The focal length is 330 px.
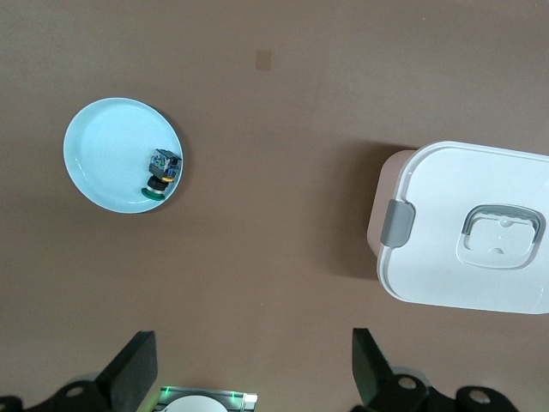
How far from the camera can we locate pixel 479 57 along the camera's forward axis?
21.70 inches

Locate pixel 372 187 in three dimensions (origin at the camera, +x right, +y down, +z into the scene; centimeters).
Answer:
(17.1, -4.0, 59.7)

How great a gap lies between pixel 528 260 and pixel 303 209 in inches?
13.88

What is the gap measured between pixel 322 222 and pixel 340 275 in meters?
0.113

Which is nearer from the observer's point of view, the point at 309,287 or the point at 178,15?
the point at 178,15

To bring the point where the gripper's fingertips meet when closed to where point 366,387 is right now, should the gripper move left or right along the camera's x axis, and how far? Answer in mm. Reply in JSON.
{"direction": "right", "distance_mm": 44}

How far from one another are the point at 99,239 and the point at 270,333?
0.367 metres

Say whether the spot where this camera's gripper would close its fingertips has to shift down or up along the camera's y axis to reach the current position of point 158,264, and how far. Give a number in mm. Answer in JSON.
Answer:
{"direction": "down", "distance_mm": 38}

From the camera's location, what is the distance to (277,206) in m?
0.593

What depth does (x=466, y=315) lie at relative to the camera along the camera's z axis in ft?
2.246

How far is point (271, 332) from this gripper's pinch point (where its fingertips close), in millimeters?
529

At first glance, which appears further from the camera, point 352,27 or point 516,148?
point 516,148

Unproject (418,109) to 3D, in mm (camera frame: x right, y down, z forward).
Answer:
(241, -172, 566)

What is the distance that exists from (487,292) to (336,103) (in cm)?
37.4

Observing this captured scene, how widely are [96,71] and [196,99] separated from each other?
0.158m

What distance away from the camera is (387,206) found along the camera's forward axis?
475 millimetres

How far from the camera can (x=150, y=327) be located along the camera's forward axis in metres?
0.638

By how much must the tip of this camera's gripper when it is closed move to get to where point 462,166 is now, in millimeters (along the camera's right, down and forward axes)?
(257, -119, 275)

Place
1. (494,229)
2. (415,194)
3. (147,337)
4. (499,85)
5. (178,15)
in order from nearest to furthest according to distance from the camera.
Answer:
(147,337) < (415,194) < (494,229) < (178,15) < (499,85)

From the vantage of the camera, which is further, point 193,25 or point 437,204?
point 193,25

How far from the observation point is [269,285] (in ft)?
2.077

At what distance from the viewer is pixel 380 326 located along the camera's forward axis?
2.218 feet

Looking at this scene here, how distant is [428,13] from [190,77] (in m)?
0.393

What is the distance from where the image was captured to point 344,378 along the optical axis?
2.309 ft

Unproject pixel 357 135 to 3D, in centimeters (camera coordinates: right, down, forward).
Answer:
(13.7, -12.8, 57.0)

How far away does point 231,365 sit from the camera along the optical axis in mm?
674

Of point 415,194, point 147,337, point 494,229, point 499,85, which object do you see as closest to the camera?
point 147,337
